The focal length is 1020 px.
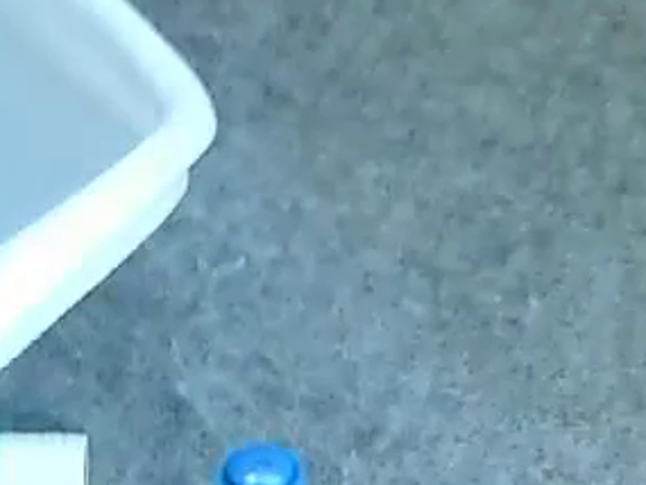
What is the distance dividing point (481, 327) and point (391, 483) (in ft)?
0.17

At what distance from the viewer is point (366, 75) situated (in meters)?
0.30

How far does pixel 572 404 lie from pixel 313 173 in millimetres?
100

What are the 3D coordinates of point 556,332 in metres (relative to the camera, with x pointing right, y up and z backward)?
(0.068, -0.026, -0.297)

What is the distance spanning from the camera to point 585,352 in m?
0.30

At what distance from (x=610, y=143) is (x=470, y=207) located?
50 mm

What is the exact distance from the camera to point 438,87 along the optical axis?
309 mm

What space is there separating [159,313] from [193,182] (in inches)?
1.52

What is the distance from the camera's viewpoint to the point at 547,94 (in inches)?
12.37

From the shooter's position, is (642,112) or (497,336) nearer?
(497,336)

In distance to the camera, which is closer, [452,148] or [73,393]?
[73,393]

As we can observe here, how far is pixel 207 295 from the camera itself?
0.922 feet

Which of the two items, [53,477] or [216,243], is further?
[216,243]

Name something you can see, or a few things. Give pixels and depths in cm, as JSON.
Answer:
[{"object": "blue pen", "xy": [261, 483], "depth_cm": 11.3}]

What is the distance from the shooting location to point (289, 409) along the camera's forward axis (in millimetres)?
278

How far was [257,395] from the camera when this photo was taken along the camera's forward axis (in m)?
0.28

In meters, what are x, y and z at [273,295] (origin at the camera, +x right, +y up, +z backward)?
(-0.014, -0.015, -0.284)

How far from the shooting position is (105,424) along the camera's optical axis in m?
0.27
